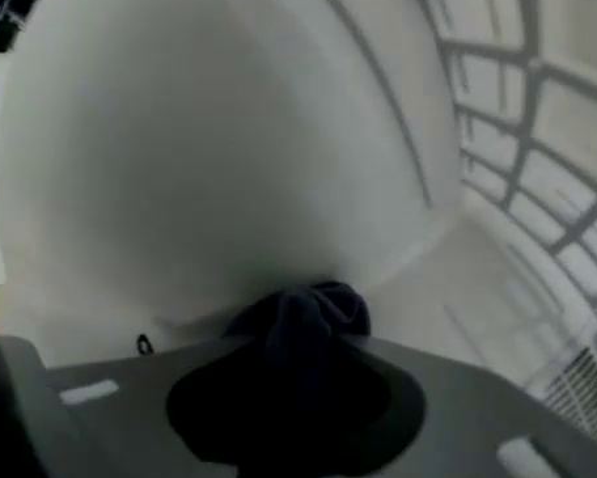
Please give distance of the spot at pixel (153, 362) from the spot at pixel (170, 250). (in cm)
4.4
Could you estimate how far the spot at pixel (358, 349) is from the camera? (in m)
0.078
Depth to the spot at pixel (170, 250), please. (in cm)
7.3
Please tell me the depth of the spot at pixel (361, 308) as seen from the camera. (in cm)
10.7
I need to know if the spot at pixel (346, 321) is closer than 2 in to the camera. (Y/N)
N
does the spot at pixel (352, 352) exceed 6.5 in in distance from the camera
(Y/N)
N
